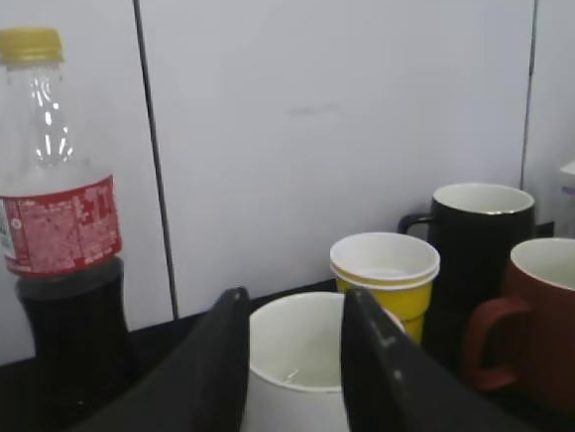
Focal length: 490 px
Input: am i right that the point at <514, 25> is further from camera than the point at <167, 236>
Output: yes
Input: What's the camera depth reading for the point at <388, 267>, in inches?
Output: 15.3 inches
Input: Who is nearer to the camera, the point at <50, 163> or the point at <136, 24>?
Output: the point at <50, 163>
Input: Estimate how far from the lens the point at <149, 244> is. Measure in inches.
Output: 16.5 inches
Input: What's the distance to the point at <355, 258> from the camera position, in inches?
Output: 15.2 inches
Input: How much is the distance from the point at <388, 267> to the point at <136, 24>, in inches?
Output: 10.7 inches
